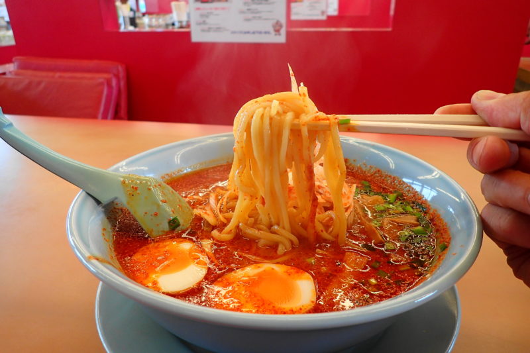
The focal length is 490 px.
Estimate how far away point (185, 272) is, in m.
0.320
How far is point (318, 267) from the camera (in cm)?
32.7
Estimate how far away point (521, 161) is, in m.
0.318
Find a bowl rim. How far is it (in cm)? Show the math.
Position in the image: (278, 321)
Endpoints: (76, 255), (464, 271)
Apparent size = √((464 − 76)² + (271 − 255)²) = 388 px
True size ≈ 18.5 cm
Depth = focal length × true size ÷ apparent size = 490 × 18.5 ÷ 388 = 23.4 cm
